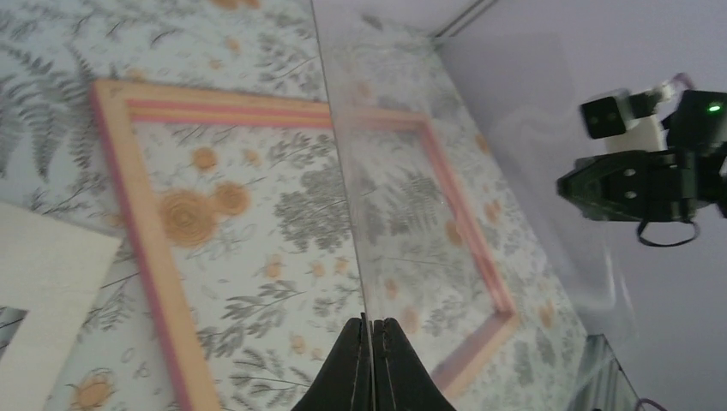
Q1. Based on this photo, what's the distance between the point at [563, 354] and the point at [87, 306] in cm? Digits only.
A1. 66.8

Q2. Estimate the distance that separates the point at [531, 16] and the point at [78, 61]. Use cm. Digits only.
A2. 73.9

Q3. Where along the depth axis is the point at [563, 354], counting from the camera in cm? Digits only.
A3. 61.7

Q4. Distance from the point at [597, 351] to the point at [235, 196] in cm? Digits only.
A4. 76.2

